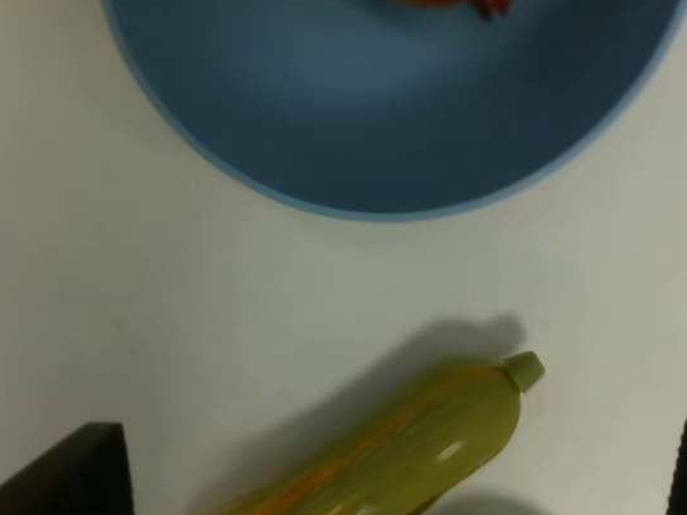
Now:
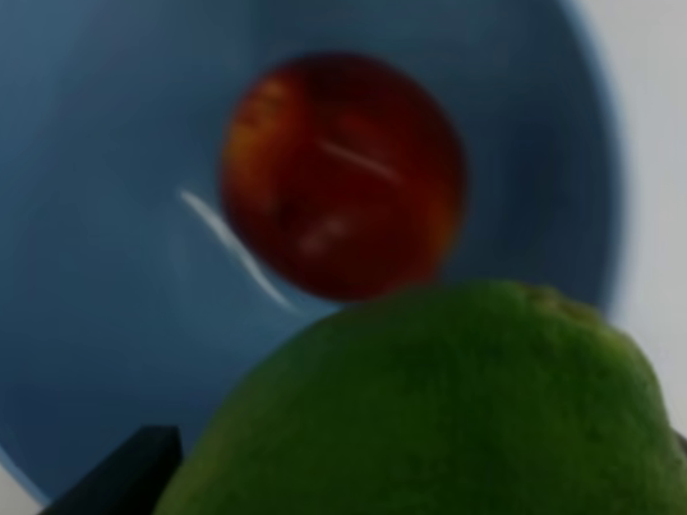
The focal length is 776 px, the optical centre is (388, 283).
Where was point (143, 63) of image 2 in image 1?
out of view
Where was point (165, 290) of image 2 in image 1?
[252, 14]
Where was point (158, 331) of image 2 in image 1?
[246, 48]
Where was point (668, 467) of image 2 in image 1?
on the gripper
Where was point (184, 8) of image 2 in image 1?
out of view
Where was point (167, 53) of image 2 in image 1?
out of view
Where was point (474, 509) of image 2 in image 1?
out of view
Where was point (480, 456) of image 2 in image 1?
out of view
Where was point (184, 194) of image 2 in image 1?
out of view
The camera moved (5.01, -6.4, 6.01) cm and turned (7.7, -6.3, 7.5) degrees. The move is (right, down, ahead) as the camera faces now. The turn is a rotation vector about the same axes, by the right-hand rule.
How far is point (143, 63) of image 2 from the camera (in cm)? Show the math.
In image 1: out of view, so can't triangulate
Depth by eye ≈ 26.0 cm
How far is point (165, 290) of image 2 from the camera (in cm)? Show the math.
In image 1: (252, 14)
Lens distortion: small
Without the rotation = (252, 14) rotated by (-7.7, 6.3, -7.5) degrees = (316, 142)
Disparity in x = 316 - 165 = 151 px
Pixels from centre = 316 - 388 = -72 px
Depth = (focal length × move right - pixels from centre × move ahead) / disparity = (776 × 5.01 - (-72) × 6.01) / 151 = (3887.76 - (-432.72)) / 151 = 4320.48 / 151 = 28.6 cm
